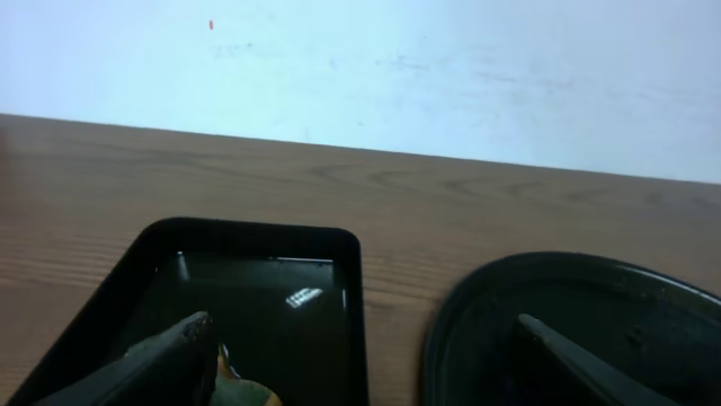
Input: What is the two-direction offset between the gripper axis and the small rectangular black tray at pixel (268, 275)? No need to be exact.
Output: left 9 centimeters, down 13 centimeters
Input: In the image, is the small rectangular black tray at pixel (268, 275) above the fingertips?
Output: yes
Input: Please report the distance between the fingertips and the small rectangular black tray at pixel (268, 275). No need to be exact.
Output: approximately 26 centimeters
